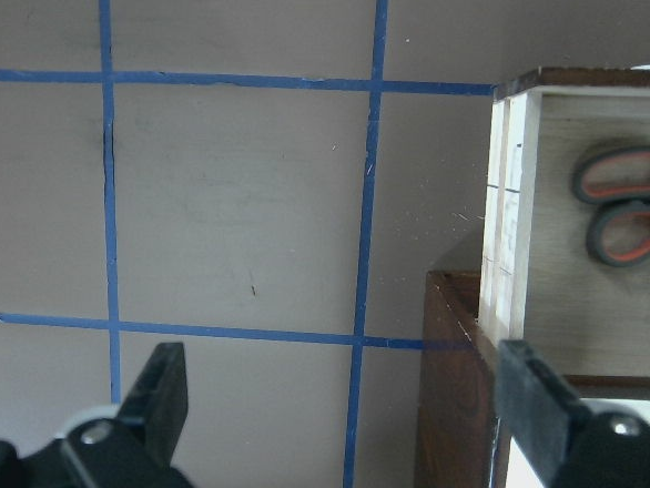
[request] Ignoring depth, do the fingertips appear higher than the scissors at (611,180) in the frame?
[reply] No
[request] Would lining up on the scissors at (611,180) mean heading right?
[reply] Yes
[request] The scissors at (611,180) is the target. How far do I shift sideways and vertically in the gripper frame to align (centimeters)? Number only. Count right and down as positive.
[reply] [18.3, -2.8]
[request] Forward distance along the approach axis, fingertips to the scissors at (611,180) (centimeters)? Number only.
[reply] 18.9
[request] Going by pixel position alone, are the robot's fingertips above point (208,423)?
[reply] Yes
